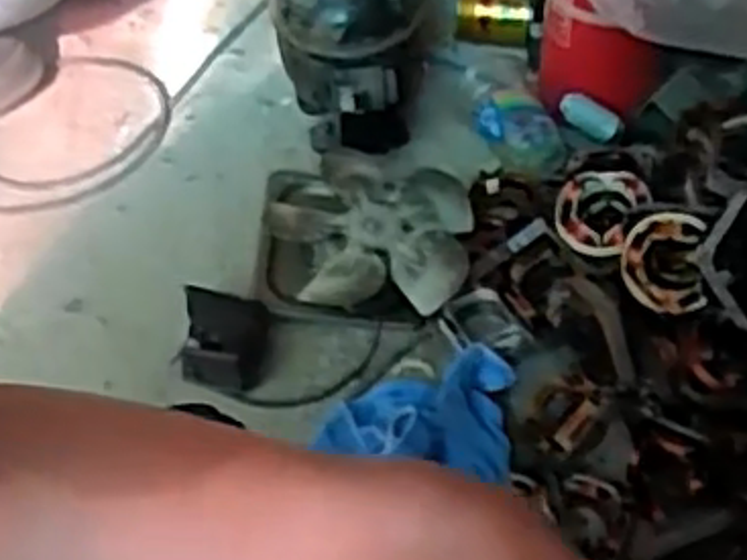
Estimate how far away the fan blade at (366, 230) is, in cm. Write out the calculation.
Edges: (262, 229), (472, 229)
Physical span ~ 19.2 cm
Apparent span = 472 - 262 = 210 px
Focal length ~ 1200 px
Depth = focal length * physical span / apparent span = 1200 * 19.2 / 210 = 109.7 cm
